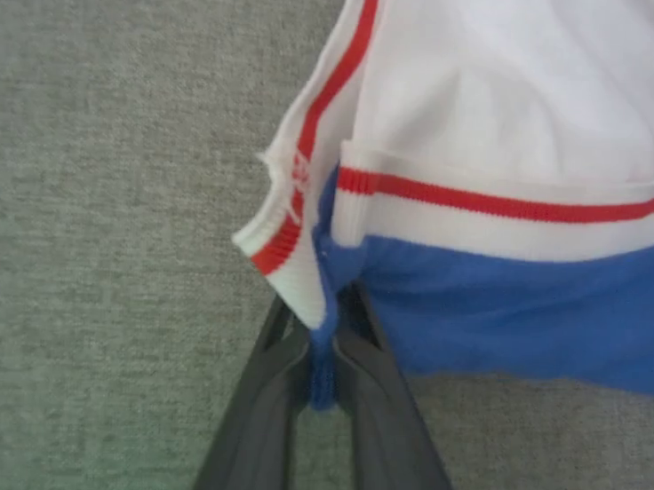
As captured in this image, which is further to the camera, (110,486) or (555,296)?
(555,296)

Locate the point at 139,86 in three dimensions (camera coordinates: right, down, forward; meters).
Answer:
(-0.048, -0.041, 0.112)

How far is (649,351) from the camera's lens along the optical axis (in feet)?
0.399

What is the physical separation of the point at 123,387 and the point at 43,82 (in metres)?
0.077

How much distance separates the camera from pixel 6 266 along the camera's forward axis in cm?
9.7

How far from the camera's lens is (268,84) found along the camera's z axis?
0.392 feet

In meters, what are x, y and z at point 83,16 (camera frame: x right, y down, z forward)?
(-0.064, -0.060, 0.115)

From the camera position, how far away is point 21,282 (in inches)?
3.80

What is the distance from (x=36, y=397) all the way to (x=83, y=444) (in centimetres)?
1.4

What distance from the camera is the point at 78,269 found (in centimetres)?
9.9

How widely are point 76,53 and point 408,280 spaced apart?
10.2 cm

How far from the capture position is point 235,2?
0.411 ft

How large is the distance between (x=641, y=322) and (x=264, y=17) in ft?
0.460

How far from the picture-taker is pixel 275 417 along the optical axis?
2.61 inches

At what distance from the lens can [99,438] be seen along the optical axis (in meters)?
0.093

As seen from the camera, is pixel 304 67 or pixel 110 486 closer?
pixel 110 486

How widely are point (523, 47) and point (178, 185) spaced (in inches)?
4.12

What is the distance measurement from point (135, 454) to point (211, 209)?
0.189 ft

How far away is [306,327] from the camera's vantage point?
0.271ft

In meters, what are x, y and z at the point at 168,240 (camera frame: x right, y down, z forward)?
(-0.037, -0.001, 0.104)
